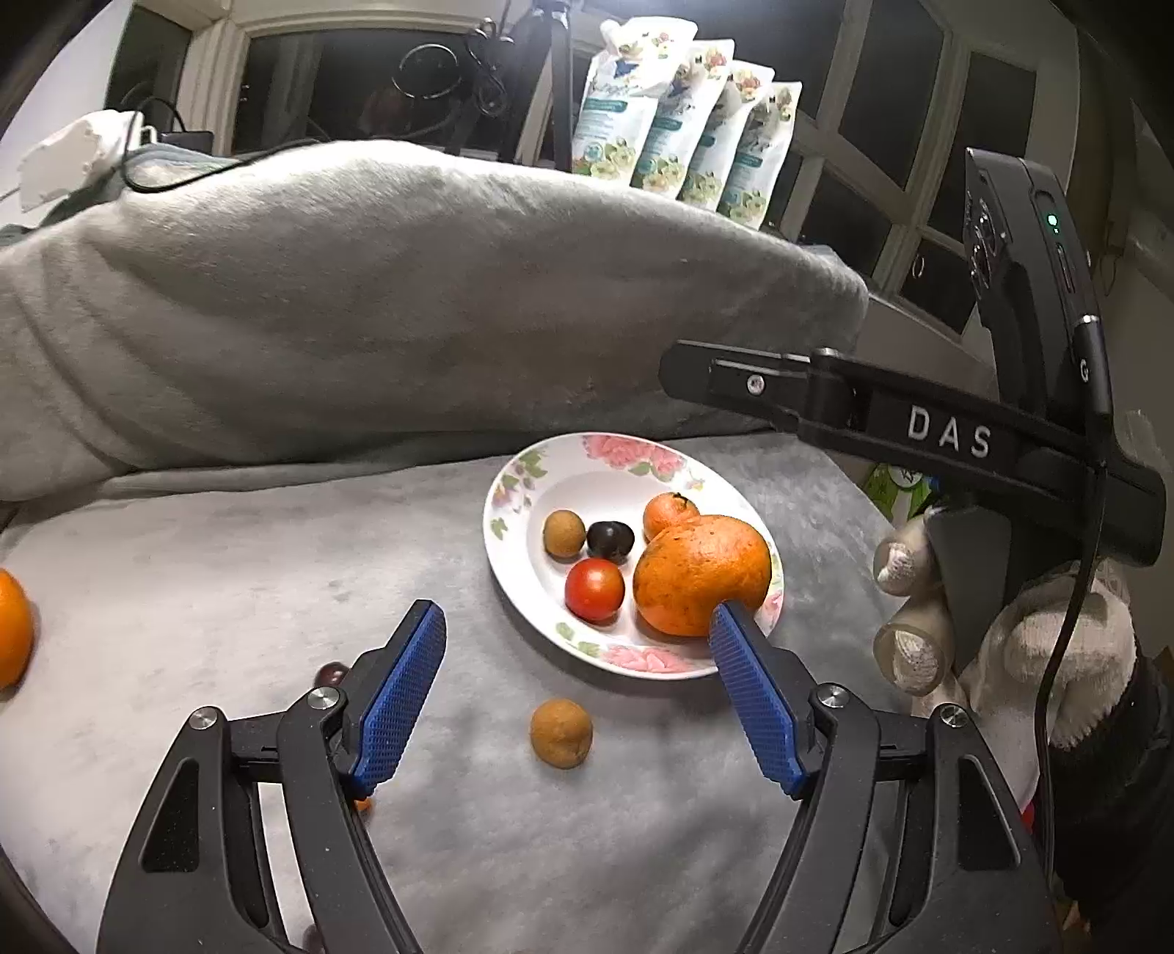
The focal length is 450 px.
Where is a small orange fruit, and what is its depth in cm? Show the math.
Position in the image: (666, 508)
Opposite edges: (643, 523), (688, 499)
Span in pixels = √((688 - 643)² + (523 - 499)²) = 51 px
True span ≈ 3.2 cm
Distance from the camera = focal length × true span / span in pixels = 450 × 3.2 / 51 = 28.2 cm
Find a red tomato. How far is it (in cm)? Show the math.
Position in the image: (593, 594)
Opposite edges: (594, 558), (594, 621)
Span in pixels = 621 - 558 = 63 px
True span ≈ 3.2 cm
Distance from the camera = focal length × true span / span in pixels = 450 × 3.2 / 63 = 22.9 cm
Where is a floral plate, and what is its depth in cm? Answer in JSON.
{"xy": [593, 475], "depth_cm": 30.1}
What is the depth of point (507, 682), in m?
0.20
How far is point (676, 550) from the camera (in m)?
0.20
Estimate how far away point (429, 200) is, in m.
0.19
